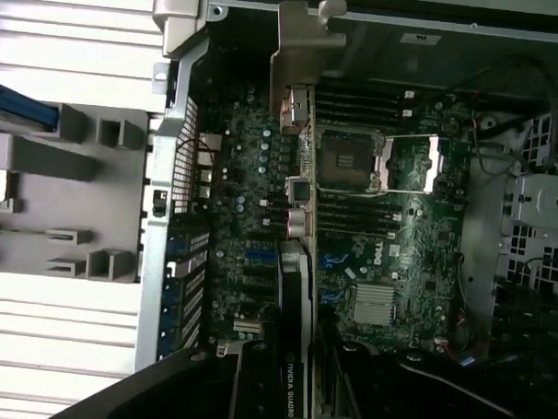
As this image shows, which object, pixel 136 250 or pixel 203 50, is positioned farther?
pixel 136 250

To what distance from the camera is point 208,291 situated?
418 mm

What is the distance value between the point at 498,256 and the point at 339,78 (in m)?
0.28

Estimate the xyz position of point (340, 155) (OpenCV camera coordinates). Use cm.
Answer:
(7.0, -6.2, 41.3)

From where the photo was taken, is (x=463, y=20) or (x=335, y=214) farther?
(x=335, y=214)

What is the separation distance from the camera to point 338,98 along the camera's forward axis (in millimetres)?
412

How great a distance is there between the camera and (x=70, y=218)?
17.06 inches

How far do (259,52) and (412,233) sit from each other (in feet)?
0.85

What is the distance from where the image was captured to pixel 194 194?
15.55 inches

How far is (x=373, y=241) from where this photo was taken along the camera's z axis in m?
0.42

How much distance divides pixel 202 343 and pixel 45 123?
295 mm

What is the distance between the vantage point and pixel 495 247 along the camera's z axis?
0.43 m

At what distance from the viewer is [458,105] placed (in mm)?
414

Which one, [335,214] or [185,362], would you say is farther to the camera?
[335,214]

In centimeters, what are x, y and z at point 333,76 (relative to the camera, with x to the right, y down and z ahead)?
(6.2, -15.1, 41.3)

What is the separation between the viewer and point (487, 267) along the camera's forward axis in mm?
429

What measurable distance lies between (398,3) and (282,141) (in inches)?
7.27

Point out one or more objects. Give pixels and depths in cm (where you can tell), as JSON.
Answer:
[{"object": "motherboard", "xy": [397, 262], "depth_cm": 41.7}, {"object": "gpu", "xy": [296, 171]}, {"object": "open processor socket", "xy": [342, 162], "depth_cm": 41.4}]
